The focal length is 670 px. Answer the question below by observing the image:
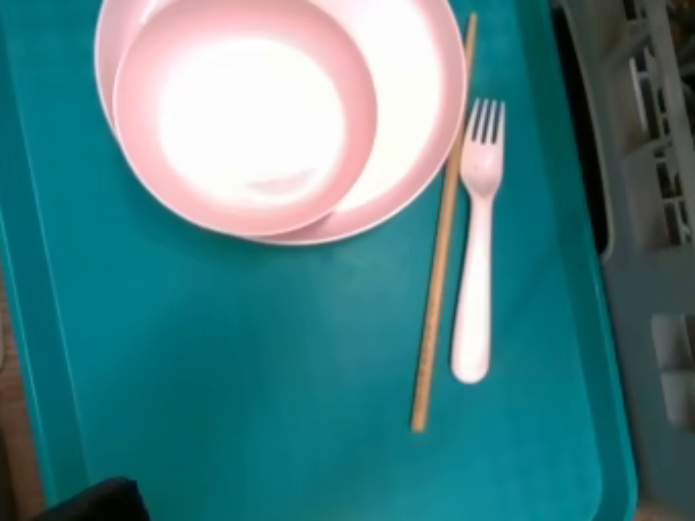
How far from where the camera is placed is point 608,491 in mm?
372

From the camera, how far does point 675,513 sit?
0.339m

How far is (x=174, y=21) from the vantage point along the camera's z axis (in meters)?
0.362

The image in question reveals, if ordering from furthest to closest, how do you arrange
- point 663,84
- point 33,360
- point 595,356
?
point 595,356 → point 33,360 → point 663,84

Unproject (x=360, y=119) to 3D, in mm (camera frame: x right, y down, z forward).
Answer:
(9, -76, 367)

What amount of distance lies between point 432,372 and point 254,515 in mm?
119

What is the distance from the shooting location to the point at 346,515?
36.1 centimetres

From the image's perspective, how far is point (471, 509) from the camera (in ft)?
1.201

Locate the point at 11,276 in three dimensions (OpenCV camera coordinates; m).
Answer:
(-0.155, 0.008, 0.343)

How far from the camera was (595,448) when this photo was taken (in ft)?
1.232

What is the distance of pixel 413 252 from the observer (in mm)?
374

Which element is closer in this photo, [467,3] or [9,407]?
[9,407]

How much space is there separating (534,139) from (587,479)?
0.205 meters

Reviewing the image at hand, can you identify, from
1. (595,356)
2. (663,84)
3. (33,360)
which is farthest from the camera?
(595,356)

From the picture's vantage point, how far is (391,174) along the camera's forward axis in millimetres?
371

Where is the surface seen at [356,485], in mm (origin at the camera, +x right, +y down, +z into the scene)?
(6, 122, 362)

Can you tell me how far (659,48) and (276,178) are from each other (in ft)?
0.661

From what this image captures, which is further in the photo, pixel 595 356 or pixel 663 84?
pixel 595 356

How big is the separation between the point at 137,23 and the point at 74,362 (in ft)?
0.573

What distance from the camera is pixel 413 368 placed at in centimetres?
36.9

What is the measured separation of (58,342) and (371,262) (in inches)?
6.31

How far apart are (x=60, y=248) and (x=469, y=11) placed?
256 millimetres
